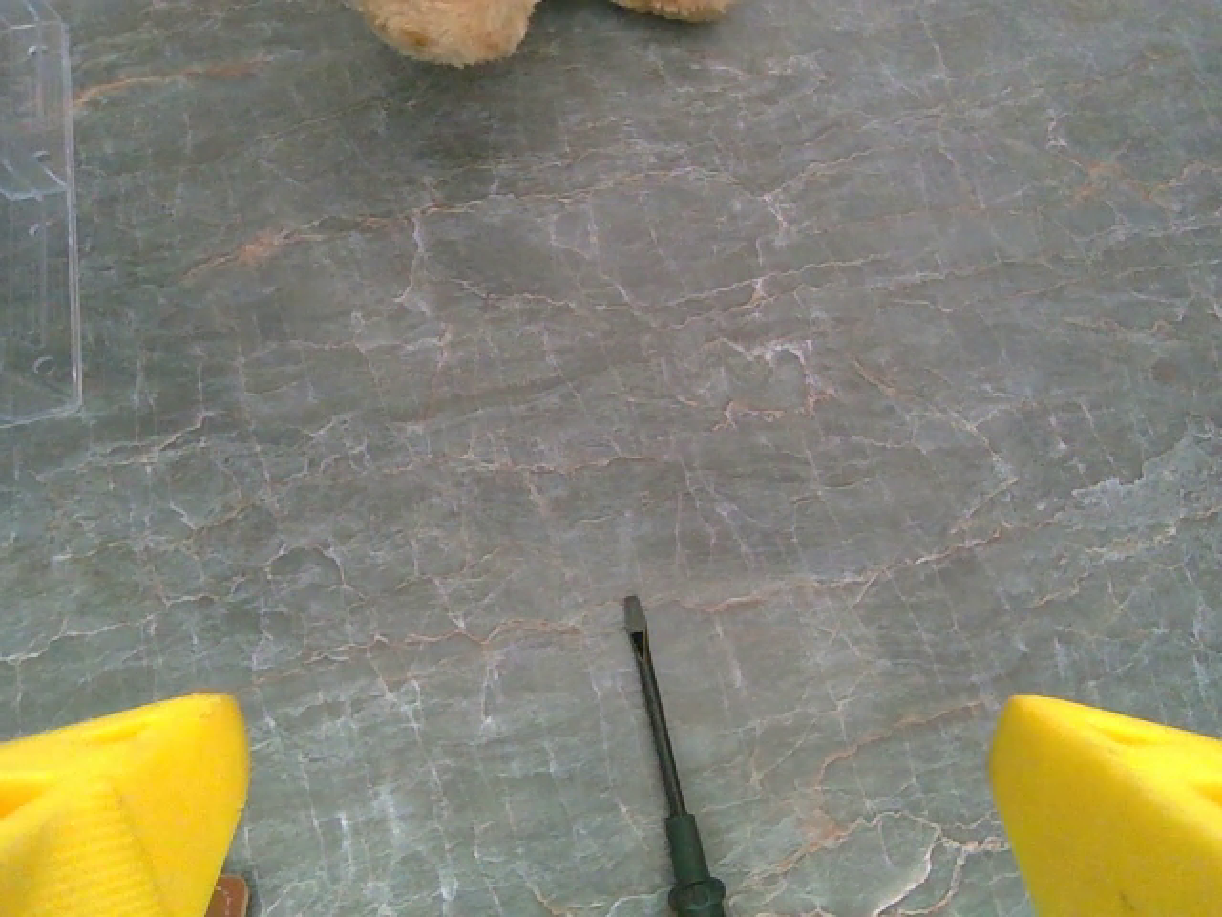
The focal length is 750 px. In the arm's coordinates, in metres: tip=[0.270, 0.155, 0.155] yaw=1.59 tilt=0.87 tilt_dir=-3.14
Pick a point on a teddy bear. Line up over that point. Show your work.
Teddy bear: at (455, 33)
Where the gripper would land: (608, 761)
Offset right in the image ≈ -0.051 m
Offset up in the image ≈ 0.210 m
Image right, in the arm's axes = (cos(yaw), sin(yaw)) = (cos(1.59), sin(1.59)) = (-0.019, 1.000)
Image up, in the arm's axes = (-sin(yaw), cos(yaw)) = (-1.000, -0.019)
Move = offset right · image right + offset up · image up = -0.051 · (-0.019, 1.000) + 0.210 · (-1.000, -0.019) = (-0.209, -0.055) m
Target = tip + move = (0.270, 0.155) + (-0.209, -0.055) = (0.061, 0.100) m
Length of the move = √((-0.209)² + (-0.055)²) = 0.216 m
Already lined up (within 0.02 m)? 0.216 ≥ 0.02, so no
